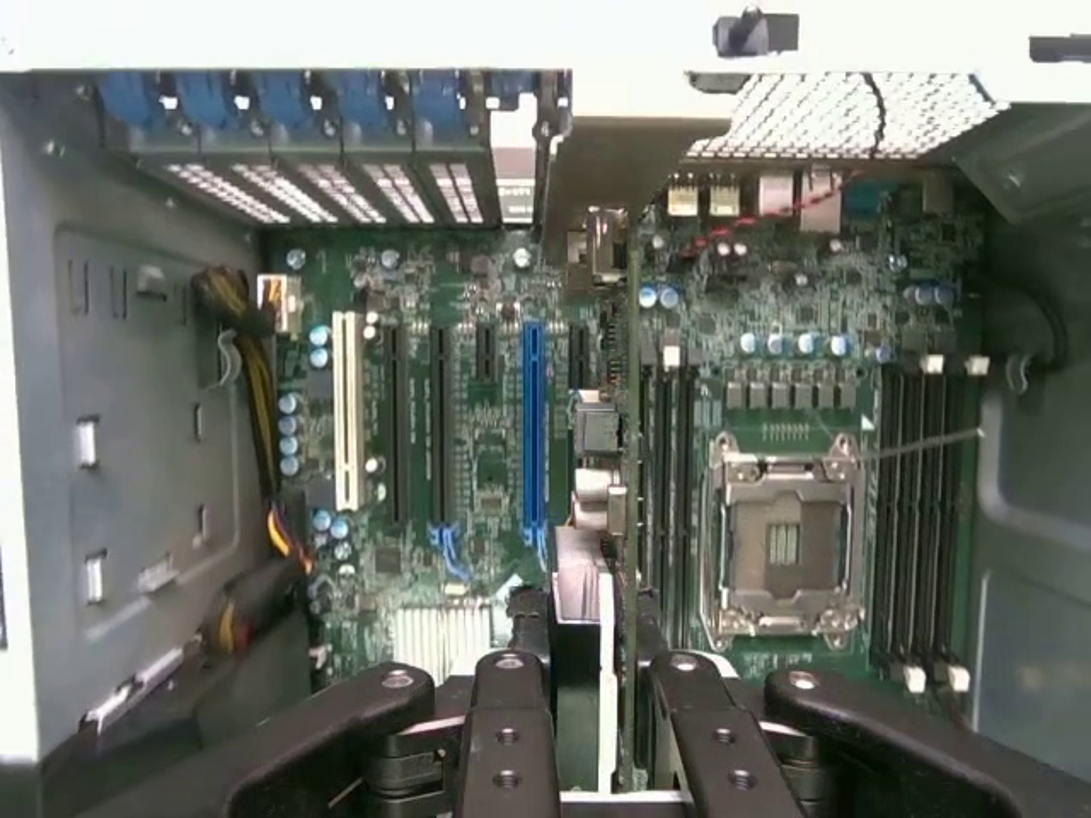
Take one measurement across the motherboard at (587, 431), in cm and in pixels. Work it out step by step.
Actual span: about 30.6 cm
Edges: (281, 433), (958, 429)
Span in the image = sqrt((958 - 281)^2 + (433 - 429)^2) = 677 px
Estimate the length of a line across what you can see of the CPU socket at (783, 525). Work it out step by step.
Actual span: about 8.4 cm
Edges: (783, 455), (783, 634)
Span in the image = 634 - 455 = 179 px
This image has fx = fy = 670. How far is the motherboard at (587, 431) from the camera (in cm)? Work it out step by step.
Depth = focal length * actual span / span in the image = 670 * 30.6 / 677 = 30.3 cm
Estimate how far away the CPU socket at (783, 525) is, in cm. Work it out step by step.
Depth = focal length * actual span / span in the image = 670 * 8.4 / 179 = 31.4 cm
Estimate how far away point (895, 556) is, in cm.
31.2
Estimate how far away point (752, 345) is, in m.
0.297
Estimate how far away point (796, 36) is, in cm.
15.0
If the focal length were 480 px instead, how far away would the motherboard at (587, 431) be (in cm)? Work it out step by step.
Depth = focal length * actual span / span in the image = 480 * 30.6 / 677 = 21.7 cm
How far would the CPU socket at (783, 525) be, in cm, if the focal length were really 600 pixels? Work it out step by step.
Depth = focal length * actual span / span in the image = 600 * 8.4 / 179 = 28.2 cm
